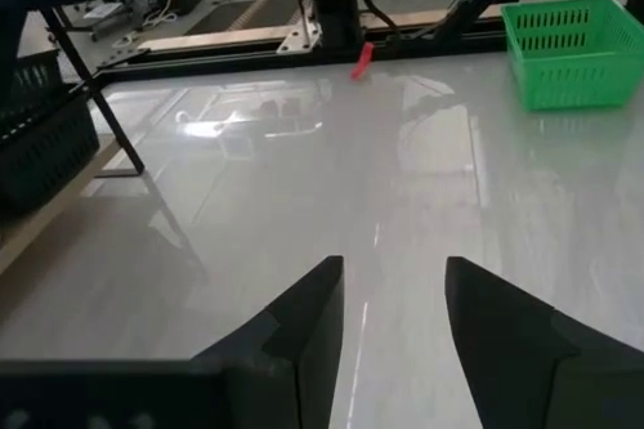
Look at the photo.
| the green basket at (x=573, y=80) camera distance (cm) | 36.0 |
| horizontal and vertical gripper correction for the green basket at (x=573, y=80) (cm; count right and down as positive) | 17.7, -3.1 |
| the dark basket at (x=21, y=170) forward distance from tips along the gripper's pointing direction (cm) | 19.6 |
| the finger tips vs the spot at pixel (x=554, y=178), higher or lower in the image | lower |
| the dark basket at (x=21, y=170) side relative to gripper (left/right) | left |
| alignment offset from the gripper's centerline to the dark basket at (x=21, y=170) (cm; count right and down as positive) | -25.9, 2.7 |
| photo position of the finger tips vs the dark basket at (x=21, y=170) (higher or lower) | lower |
